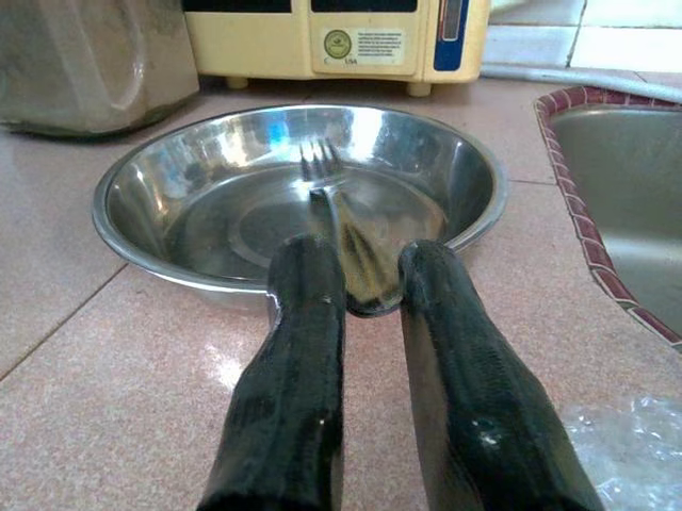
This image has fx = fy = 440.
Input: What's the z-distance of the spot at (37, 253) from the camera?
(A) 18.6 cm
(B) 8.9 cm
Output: (A)
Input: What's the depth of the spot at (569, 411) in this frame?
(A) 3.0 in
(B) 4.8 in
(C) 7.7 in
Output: (B)
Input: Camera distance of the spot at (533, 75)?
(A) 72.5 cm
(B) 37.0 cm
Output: (B)
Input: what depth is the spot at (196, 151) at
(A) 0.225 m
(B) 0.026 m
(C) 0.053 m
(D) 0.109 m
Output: (A)
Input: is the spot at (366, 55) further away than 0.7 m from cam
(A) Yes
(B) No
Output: (B)
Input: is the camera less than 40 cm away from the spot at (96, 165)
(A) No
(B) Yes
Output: (B)
